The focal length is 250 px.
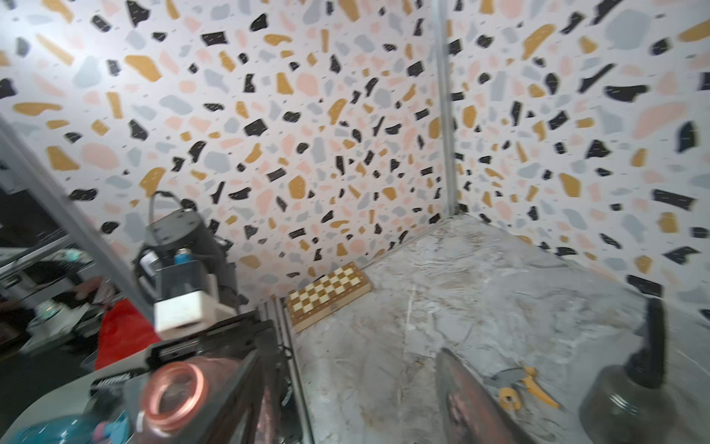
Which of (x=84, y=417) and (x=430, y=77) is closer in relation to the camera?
(x=84, y=417)

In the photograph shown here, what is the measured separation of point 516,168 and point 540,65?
238 mm

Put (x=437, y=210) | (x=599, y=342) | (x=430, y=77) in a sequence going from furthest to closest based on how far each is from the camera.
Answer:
(x=437, y=210) → (x=430, y=77) → (x=599, y=342)

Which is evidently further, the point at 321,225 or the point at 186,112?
the point at 321,225

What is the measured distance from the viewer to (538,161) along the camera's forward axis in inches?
24.90

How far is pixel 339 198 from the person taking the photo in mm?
807

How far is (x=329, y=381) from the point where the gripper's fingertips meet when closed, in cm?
53.7

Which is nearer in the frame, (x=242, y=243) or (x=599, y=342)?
(x=599, y=342)

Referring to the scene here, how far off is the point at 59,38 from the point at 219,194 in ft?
1.249

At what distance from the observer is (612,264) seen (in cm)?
57.4

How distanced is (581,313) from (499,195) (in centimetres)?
36.3

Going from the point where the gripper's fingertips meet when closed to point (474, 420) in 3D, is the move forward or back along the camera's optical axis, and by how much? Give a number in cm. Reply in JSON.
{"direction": "back", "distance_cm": 2.9}

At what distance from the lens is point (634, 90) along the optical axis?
43.9 centimetres

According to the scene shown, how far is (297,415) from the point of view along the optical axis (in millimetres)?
503

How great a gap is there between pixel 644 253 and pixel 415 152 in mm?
584

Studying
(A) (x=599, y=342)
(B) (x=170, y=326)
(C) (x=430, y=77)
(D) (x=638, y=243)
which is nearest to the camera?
(B) (x=170, y=326)

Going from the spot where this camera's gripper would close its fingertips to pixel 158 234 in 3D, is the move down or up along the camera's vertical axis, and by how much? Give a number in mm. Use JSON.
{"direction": "up", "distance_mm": 38}

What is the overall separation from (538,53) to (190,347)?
2.568 feet

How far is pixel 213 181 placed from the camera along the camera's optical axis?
2.137 feet

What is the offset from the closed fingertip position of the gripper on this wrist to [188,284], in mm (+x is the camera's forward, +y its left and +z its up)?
(91, 122, 6)

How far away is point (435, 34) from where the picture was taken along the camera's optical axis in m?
0.723

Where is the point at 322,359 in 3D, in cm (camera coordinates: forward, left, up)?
(59.8, 6.6, -31.2)

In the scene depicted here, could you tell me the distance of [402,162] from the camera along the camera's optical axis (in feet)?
2.778

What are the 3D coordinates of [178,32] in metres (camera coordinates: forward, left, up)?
(0.538, 0.372, 0.381)

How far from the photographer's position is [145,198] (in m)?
0.603

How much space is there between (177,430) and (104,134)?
661 mm

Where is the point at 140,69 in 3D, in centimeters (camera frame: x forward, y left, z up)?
(53.1, 44.9, 30.2)
